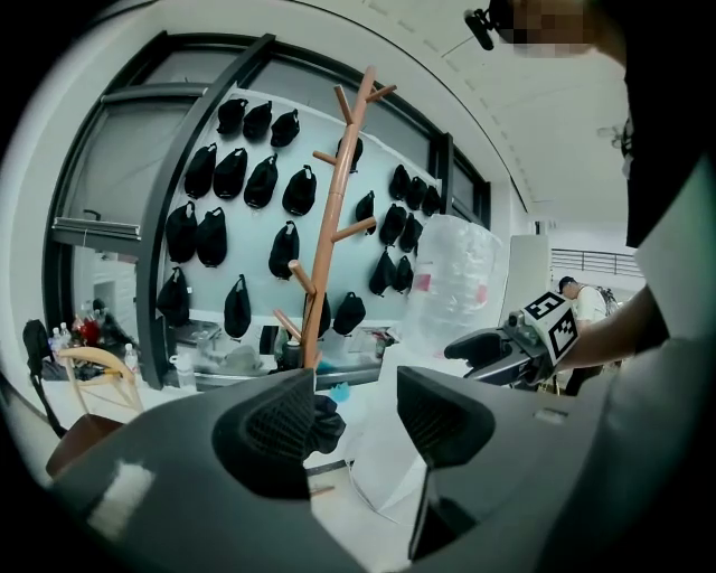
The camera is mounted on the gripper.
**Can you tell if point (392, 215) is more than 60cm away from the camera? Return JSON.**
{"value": true}

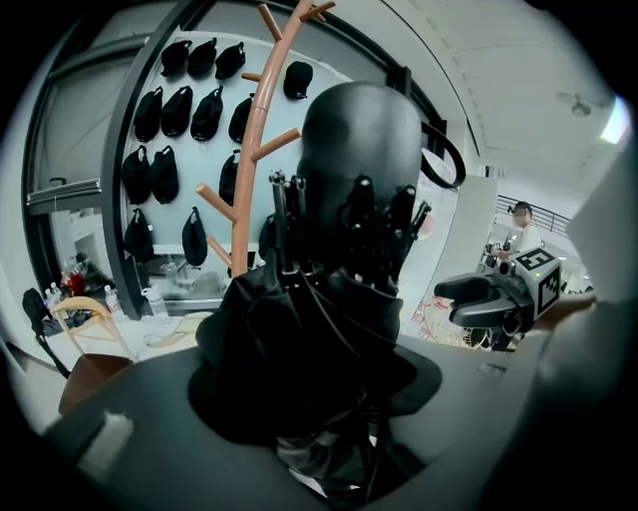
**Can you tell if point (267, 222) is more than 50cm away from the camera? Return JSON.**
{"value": true}

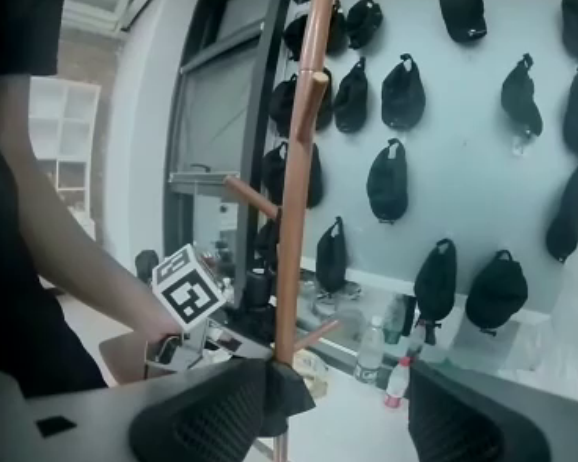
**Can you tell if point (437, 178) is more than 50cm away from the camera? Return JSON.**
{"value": true}

